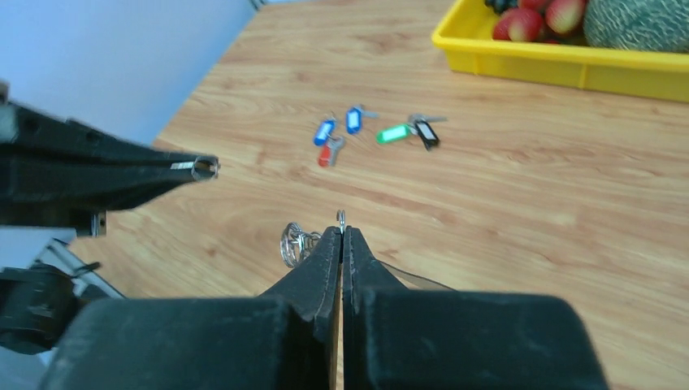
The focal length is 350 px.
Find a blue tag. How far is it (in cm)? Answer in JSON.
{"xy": [326, 127], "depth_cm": 53.4}
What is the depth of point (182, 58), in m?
0.792
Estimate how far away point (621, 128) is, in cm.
36.3
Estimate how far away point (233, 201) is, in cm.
53.5
